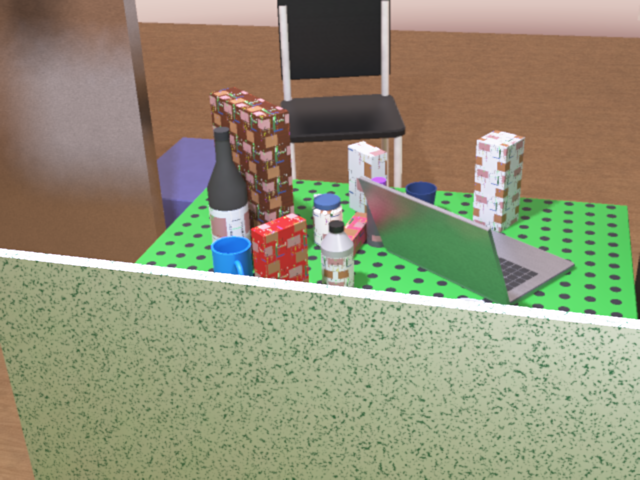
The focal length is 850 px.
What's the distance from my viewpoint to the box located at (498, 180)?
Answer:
approx. 1.78 metres
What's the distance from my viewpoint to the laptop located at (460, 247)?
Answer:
approx. 1.53 metres
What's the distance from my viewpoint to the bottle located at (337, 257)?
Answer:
approx. 1.58 metres
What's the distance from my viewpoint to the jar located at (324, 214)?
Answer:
approx. 1.75 metres
